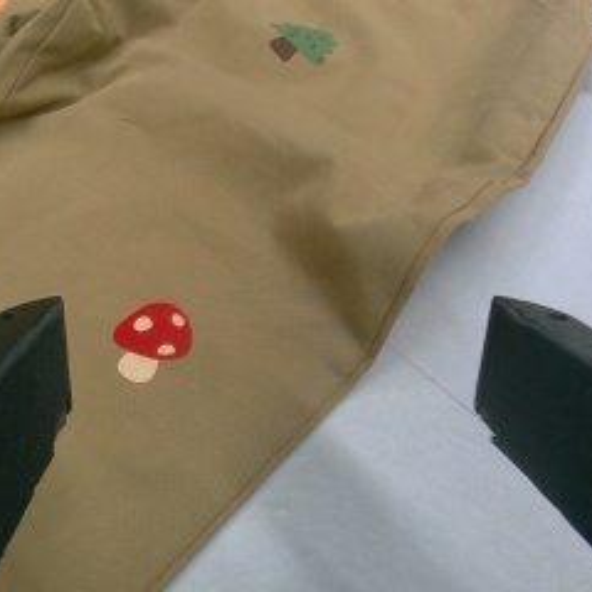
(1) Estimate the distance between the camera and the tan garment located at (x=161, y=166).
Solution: Estimated at 19.6 centimetres.
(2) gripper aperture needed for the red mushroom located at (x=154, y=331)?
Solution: About 2.5 centimetres.
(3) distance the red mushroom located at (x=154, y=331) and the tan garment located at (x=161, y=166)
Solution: It's about 6.7 centimetres.
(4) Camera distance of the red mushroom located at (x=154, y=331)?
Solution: The depth is 16.4 centimetres.
